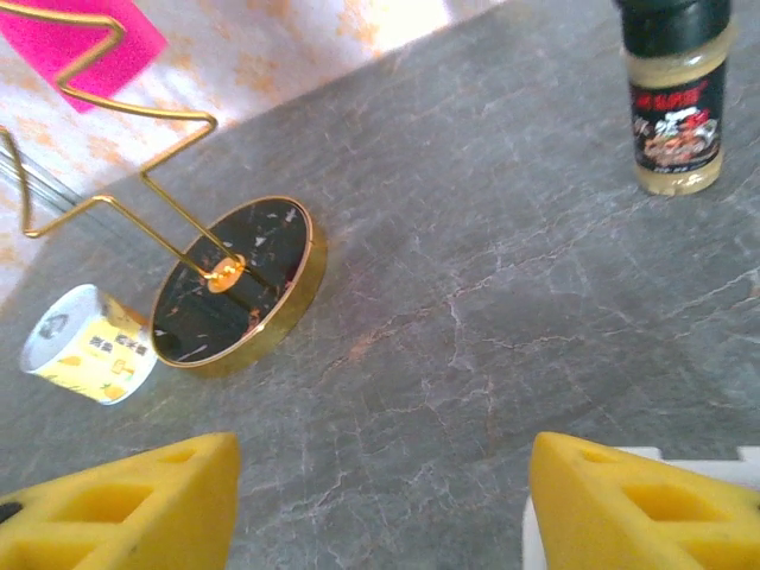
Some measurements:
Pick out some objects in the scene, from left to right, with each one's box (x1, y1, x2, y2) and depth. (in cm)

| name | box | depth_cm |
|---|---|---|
| pink paper | [0, 0, 166, 113] | 29.2 |
| gold wire mug rack | [0, 0, 327, 375] | 33.4 |
| seasoning bottle | [615, 0, 735, 196] | 17.9 |

